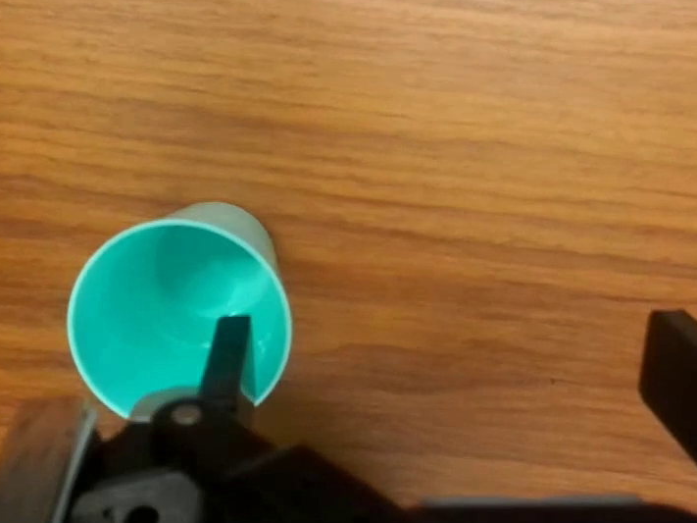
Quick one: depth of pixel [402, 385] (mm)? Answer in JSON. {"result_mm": 232}
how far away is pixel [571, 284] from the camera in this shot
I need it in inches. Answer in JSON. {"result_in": 9.0}
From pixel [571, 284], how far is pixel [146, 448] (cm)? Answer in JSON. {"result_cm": 15.5}
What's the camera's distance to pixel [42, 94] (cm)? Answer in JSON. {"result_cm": 21.1}
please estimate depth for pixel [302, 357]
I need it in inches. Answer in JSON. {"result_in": 9.0}
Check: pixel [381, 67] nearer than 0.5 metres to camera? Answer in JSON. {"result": true}
